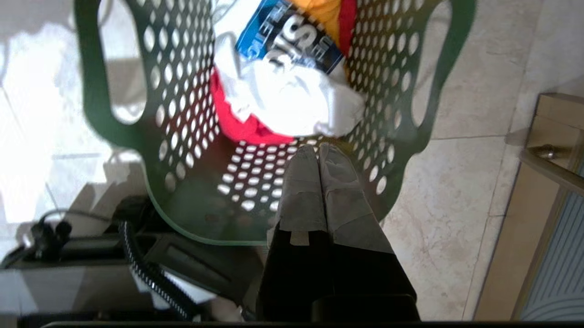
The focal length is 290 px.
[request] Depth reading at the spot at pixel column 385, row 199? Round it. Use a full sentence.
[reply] In this image, the depth of the spot at pixel column 385, row 199 is roughly 33 cm.
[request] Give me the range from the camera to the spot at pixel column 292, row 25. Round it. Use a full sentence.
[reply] The distance between the lens and the spot at pixel column 292, row 25 is 43 cm.
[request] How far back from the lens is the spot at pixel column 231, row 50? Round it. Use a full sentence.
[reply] Measured from the camera, the spot at pixel column 231, row 50 is 44 cm away.
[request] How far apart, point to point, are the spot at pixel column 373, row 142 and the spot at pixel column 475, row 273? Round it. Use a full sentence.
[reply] The Euclidean distance from the spot at pixel column 373, row 142 to the spot at pixel column 475, row 273 measures 64 cm.
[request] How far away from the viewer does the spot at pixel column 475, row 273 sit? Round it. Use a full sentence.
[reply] The spot at pixel column 475, row 273 is at a depth of 78 cm.
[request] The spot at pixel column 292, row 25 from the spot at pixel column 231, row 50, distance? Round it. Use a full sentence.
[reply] The distance of the spot at pixel column 292, row 25 from the spot at pixel column 231, row 50 is about 10 cm.
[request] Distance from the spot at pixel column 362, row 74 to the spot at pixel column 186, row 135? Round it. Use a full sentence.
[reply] Taking depth into account, the spot at pixel column 186, row 135 and the spot at pixel column 362, row 74 are 27 cm apart.
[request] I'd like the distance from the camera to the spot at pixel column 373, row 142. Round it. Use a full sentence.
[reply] From the lens, the spot at pixel column 373, row 142 is about 38 cm away.
